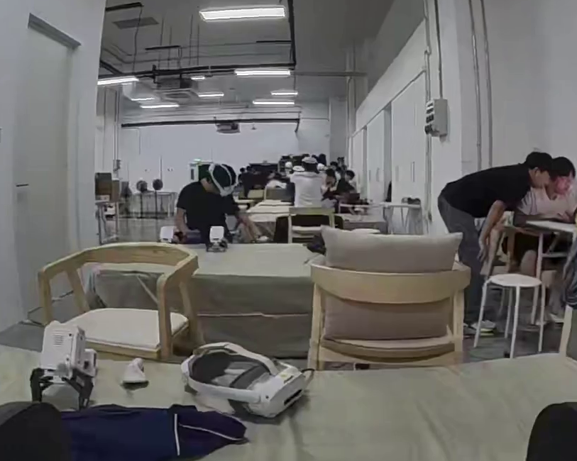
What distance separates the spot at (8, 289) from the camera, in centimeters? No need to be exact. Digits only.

240

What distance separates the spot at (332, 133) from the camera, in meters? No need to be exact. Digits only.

7.47

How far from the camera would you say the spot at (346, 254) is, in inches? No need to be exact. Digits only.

48

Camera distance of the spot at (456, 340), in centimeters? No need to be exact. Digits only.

130

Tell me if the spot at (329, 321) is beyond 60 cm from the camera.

Yes.

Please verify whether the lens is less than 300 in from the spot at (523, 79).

Yes.

